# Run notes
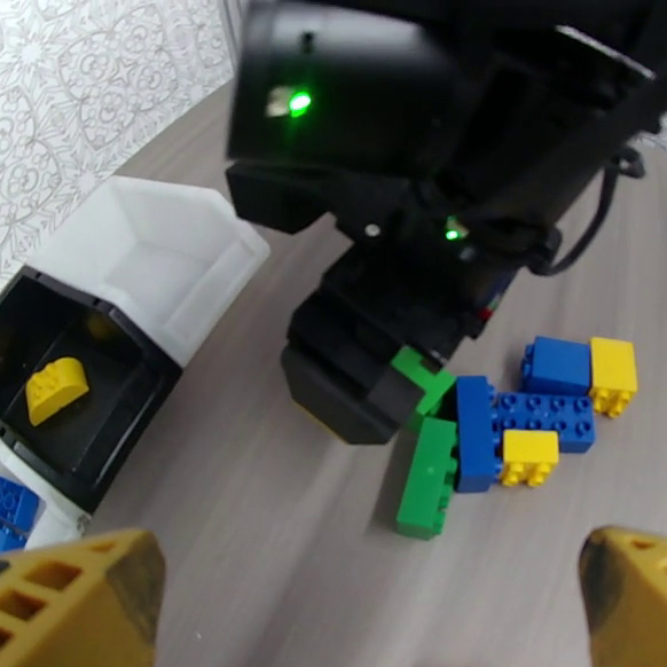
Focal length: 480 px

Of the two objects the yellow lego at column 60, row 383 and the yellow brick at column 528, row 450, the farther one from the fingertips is the yellow lego.
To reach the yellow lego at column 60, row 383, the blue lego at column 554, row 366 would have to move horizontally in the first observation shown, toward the left.
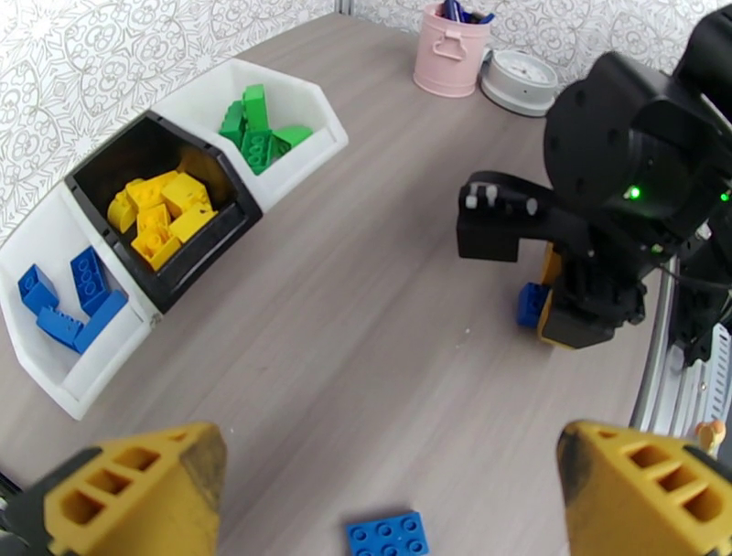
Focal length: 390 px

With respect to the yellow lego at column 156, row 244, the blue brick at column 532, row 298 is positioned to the right in the frame.
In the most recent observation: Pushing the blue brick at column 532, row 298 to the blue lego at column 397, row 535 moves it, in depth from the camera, closer
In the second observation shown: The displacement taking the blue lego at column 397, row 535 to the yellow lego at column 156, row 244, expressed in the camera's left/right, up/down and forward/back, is 19.9 centimetres left, 18.7 centimetres up and 8.3 centimetres forward.
